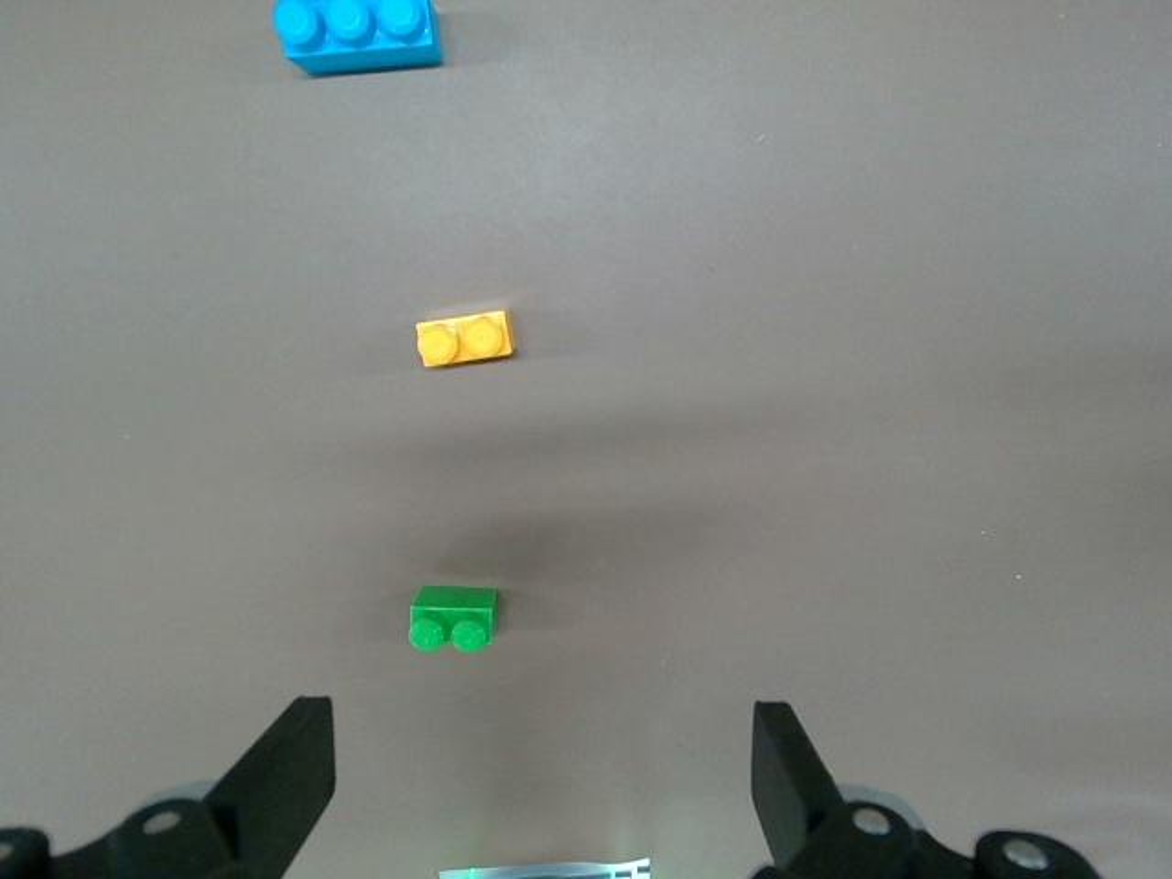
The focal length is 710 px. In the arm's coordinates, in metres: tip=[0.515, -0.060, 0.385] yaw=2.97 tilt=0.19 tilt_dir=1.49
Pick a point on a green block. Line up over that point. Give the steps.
Green block: pixel (458, 614)
Where the gripper would land: (568, 390)
Gap right in the image ≈ -0.087 m
Gap up in the image ≈ -0.161 m
Image right, in the arm's axes = (cos(yaw), sin(yaw)) = (cos(2.97), sin(2.97)) = (-0.985, 0.171)
Image up, in the arm's axes = (-sin(yaw), cos(yaw)) = (-0.171, -0.985)
Move = gap right × image right + gap up × image up = -0.087 × (-0.985, 0.171) + (-0.161) × (-0.171, -0.985) = (0.113, 0.144) m
New position = tip + move = (0.515, -0.060) + (0.113, 0.144) = (0.628, 0.084) m
Length of the move = √(0.113² + 0.144²) = 0.183 m
Lined up before the move (within 0.02 m)? 0.183 ≥ 0.02, so no
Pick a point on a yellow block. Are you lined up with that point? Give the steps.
Yellow block: pixel (469, 337)
Where the gripper would land: (568, 390)
Gap right in the image ≈ -0.066 m
Gap up in the image ≈ 0.046 m
Image right, in the arm's axes = (cos(yaw), sin(yaw)) = (cos(2.97), sin(2.97)) = (-0.985, 0.171)
Image up, in the arm's axes = (-sin(yaw), cos(yaw)) = (-0.171, -0.985)
Move = gap right × image right + gap up × image up = -0.066 × (-0.985, 0.171) + 0.046 × (-0.171, -0.985) = (0.057, -0.057) m
New position = tip + move = (0.515, -0.060) + (0.057, -0.057) = (0.572, -0.117) m
Length of the move = √(0.057² + (-0.057)²) = 0.081 m
Lined up (within 0.02 m)? 0.081 ≥ 0.02, so no
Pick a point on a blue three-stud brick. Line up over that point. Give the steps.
Blue three-stud brick: pixel (326, 35)
Where the gripper would land: (568, 390)
Gap right in the image ≈ -0.143 m
Gap up in the image ≈ 0.235 m
Image right, in the arm's axes = (cos(yaw), sin(yaw)) = (cos(2.97), sin(2.97)) = (-0.985, 0.171)
Image up, in the arm's axes = (-sin(yaw), cos(yaw)) = (-0.171, -0.985)
Move = gap right × image right + gap up × image up = -0.143 × (-0.985, 0.171) + 0.235 × (-0.171, -0.985) = (0.101, -0.256) m
New position = tip + move = (0.515, -0.060) + (0.101, -0.256) = (0.616, -0.316) m
Length of the move = √(0.101² + (-0.256)²) = 0.275 m
Lined up before the move (within 0.02 m)? 0.275 ≥ 0.02, so no
